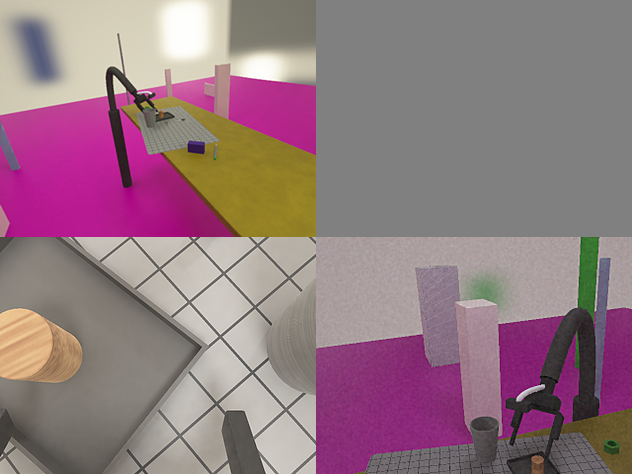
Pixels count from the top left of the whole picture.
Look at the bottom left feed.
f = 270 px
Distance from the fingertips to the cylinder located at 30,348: 48 millimeters.
